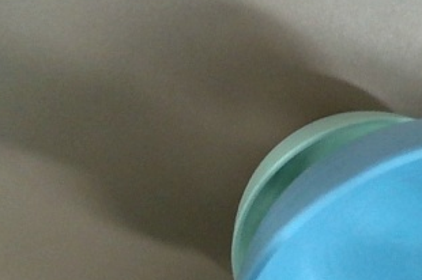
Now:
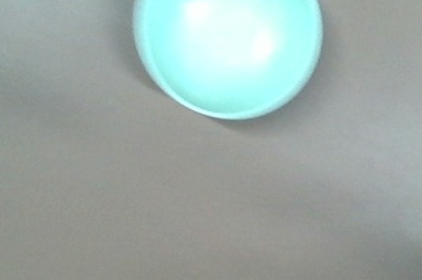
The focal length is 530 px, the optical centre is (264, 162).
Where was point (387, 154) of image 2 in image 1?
out of view
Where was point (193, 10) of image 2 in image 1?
out of view
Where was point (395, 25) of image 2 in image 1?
out of view
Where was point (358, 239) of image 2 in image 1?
out of view
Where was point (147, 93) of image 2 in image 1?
out of view
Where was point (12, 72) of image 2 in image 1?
out of view
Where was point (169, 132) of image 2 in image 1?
out of view
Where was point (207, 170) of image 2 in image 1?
out of view
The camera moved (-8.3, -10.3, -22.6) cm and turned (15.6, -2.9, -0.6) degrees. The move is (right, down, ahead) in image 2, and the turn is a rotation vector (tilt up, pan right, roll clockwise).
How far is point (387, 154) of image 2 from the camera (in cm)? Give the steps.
Match in image 1: out of view, so can't triangulate
Estimated depth ~ 47.9 cm
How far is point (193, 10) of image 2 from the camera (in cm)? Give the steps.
Match in image 1: out of view, so can't triangulate
Estimated depth ~ 42.7 cm
